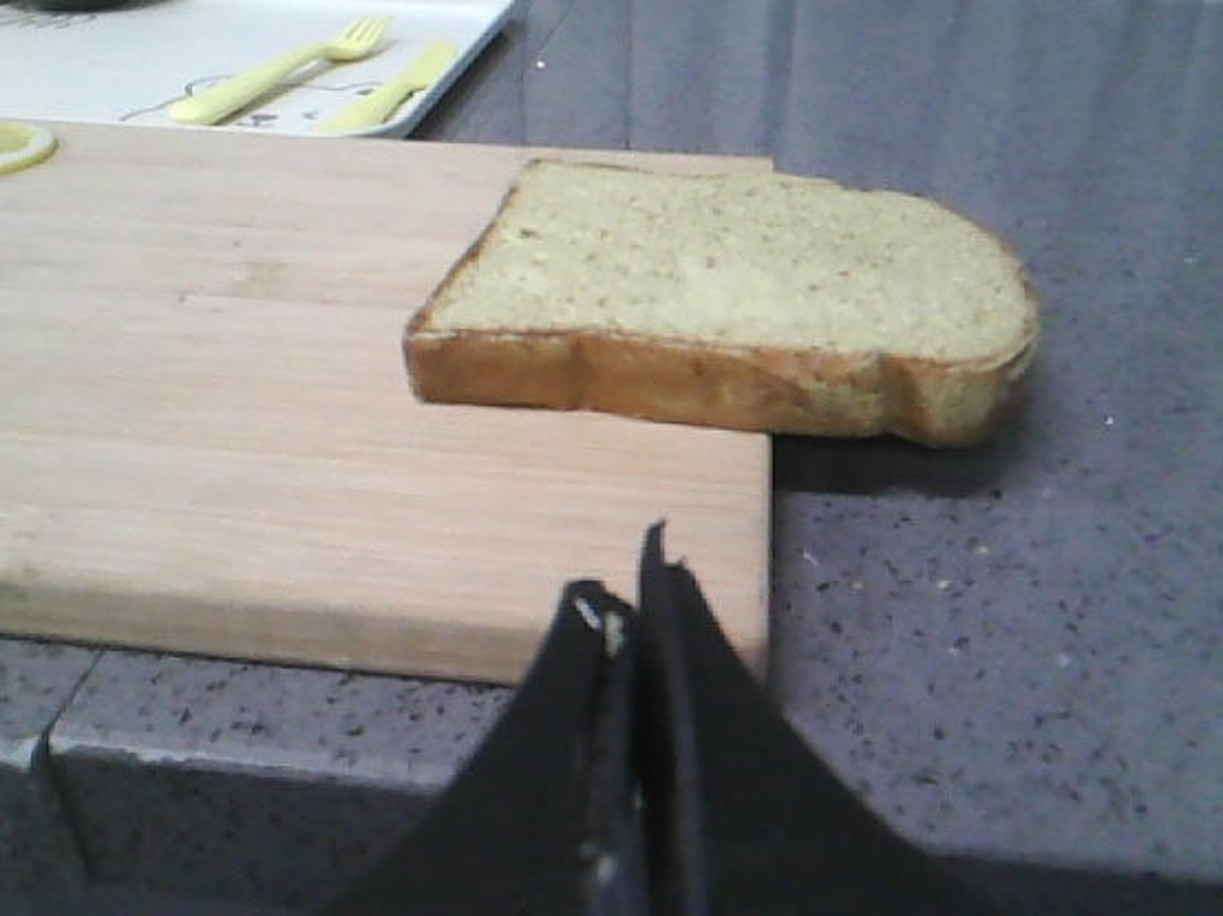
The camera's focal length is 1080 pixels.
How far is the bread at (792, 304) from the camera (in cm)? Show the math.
Real size ≈ 14.0 cm
Edge pixels: (448, 273), (1035, 327)
Apparent size = √((1035 − 448)² + (327 − 273)²) = 589 px
Depth = focal length × real size ÷ apparent size = 1080 × 14.0 ÷ 589 = 25.7 cm
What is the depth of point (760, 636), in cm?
19.1
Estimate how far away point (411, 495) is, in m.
0.222
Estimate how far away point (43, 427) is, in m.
0.241
